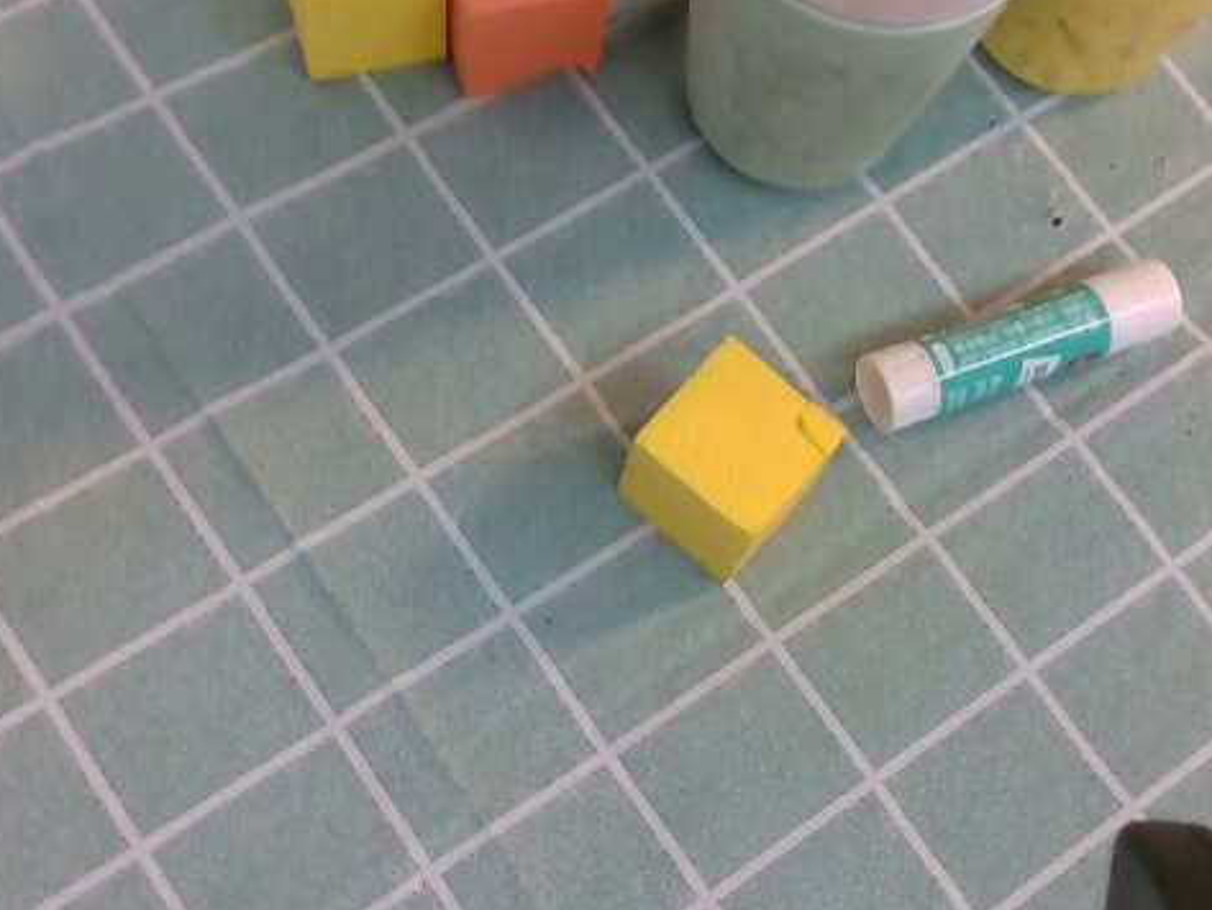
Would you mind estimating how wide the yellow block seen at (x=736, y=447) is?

3.6 centimetres

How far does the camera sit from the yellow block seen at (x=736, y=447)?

34.8 centimetres

